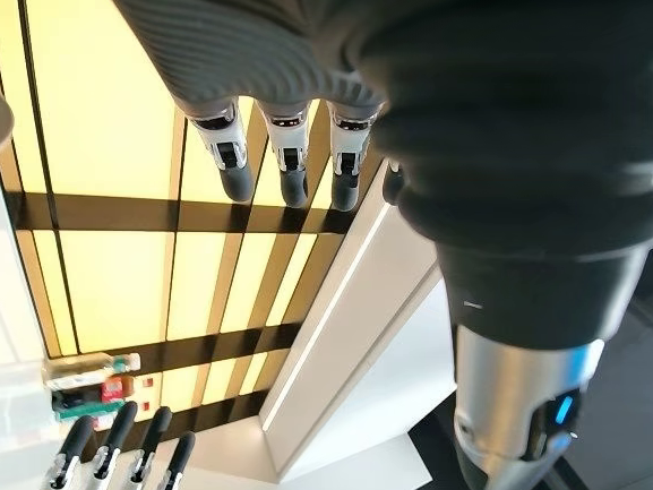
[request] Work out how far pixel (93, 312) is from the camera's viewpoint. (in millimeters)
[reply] About 982 mm.
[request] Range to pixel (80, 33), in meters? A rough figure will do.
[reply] About 0.60 m.
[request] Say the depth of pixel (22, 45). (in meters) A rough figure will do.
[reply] About 0.58 m.
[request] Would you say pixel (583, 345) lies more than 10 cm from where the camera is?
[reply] No.
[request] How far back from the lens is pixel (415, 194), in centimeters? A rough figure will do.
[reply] About 7 cm.
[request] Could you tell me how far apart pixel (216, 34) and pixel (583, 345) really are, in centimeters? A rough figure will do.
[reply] About 9 cm.
